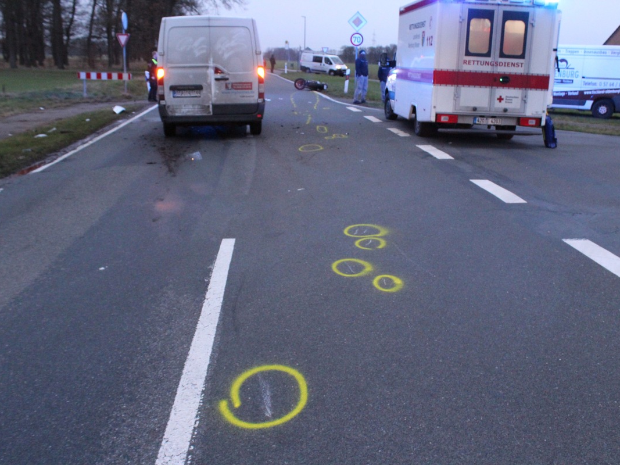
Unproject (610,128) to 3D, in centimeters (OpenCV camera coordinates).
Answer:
(909, -314, 1838)

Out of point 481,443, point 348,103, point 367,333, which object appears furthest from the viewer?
point 348,103

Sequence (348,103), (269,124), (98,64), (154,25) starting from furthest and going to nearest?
(98,64) > (154,25) > (348,103) > (269,124)

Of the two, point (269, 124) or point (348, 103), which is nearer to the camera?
point (269, 124)

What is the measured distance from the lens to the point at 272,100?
23.8m

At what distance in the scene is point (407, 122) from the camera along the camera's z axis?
1593cm

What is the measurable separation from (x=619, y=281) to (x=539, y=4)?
8156mm

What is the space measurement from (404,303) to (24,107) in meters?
18.8

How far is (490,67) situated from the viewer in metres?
11.7

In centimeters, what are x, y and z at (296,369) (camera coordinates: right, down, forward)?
(-8, 81, 361)

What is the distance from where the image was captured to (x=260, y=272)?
5.20 metres

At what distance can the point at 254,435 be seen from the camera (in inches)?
118

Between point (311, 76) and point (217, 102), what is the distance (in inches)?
1607

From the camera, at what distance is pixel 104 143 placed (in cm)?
1208

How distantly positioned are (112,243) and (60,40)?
187 feet

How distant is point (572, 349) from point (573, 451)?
112 centimetres

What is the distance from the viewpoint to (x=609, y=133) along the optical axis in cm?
1584

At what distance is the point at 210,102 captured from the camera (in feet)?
40.2

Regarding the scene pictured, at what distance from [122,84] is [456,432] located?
33387mm

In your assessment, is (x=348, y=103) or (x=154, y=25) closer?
(x=348, y=103)

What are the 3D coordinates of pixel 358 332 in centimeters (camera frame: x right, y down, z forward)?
(33, 67, 411)

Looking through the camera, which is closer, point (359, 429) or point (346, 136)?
point (359, 429)

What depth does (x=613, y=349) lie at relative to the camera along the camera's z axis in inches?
154
